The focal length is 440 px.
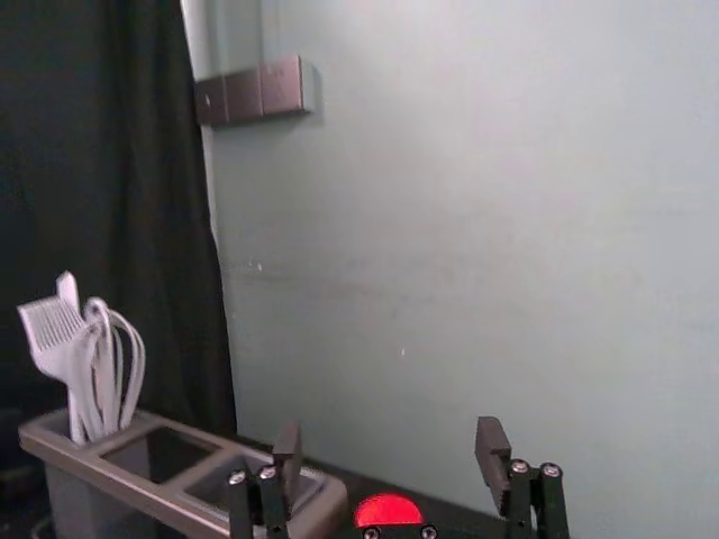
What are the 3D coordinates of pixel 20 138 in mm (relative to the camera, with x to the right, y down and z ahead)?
(-551, -215, 715)

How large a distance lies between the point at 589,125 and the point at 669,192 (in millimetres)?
134

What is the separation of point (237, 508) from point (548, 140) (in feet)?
2.081

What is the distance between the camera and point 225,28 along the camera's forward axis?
85.6 cm

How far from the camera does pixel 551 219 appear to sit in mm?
637

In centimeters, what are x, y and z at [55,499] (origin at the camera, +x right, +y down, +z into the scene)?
(-20.8, 15.7, 30.1)

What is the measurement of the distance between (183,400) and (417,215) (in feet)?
2.111

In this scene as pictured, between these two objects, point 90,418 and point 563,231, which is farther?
point 563,231

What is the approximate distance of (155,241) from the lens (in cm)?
87.6

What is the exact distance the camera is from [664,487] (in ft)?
2.027

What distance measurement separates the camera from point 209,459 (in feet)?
0.842

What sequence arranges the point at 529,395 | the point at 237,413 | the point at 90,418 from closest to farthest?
the point at 90,418
the point at 529,395
the point at 237,413

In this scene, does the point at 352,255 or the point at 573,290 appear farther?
the point at 352,255

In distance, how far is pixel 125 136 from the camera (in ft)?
2.698

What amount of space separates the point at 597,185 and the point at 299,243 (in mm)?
514

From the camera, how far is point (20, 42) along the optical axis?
0.700 m

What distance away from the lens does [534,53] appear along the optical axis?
61.4 centimetres

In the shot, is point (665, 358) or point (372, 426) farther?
point (372, 426)

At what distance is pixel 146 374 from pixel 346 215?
1.792ft

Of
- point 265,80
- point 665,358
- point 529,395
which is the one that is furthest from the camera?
point 265,80

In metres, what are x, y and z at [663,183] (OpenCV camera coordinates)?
(0.394, -0.112, 0.566)

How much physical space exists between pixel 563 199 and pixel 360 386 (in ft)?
1.582

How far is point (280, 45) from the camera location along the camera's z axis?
80.5 centimetres
